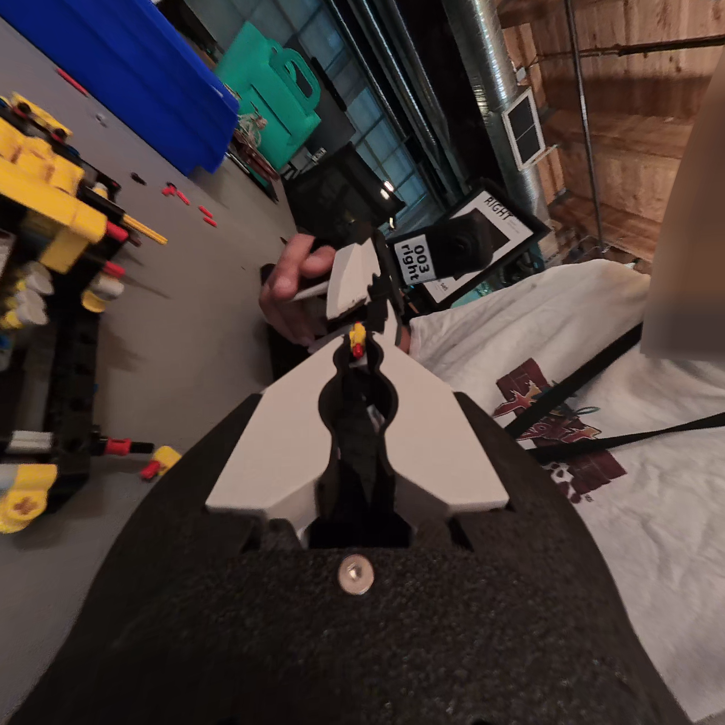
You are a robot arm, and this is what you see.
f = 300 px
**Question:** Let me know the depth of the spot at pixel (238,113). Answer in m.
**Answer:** 1.019 meters

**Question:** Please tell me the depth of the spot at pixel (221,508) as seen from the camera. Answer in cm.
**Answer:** 6.3 centimeters

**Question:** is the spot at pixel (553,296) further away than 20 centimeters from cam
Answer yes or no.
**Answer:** yes

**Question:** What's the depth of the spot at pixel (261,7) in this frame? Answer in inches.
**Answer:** 190.5 inches

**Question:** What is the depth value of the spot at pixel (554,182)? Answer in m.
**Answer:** 4.315 meters

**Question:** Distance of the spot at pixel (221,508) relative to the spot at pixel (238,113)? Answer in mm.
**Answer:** 1346 millimeters

